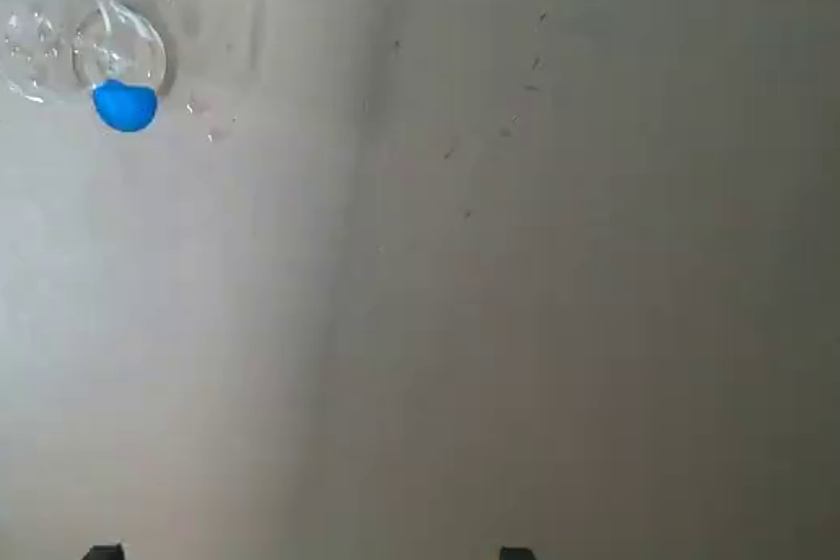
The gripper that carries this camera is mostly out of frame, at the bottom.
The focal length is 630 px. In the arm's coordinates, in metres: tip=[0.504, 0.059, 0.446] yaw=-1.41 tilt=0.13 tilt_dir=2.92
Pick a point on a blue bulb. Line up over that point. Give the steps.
Blue bulb: at (127, 109)
Spot straight below the gripper: (368, 279)
Error right in the image ≈ -0.133 m
Error up in the image ≈ 0.130 m
Image right, in the arm's axes = (cos(yaw), sin(yaw)) = (cos(-1.41), sin(-1.41)) = (0.160, -0.987)
Image up, in the arm's axes = (-sin(yaw), cos(yaw)) = (0.987, 0.160)
Move = error right × image right + error up × image up = -0.133 × (0.160, -0.987) + 0.130 × (0.987, 0.160) = (0.107, 0.152) m
New position = tip + move = (0.504, 0.059) + (0.107, 0.152) = (0.611, 0.211) m
Distance to move = √(0.107² + 0.152²) = 0.186 m
Lined up before moving (within 0.02 m)? 0.186 ≥ 0.02, so no
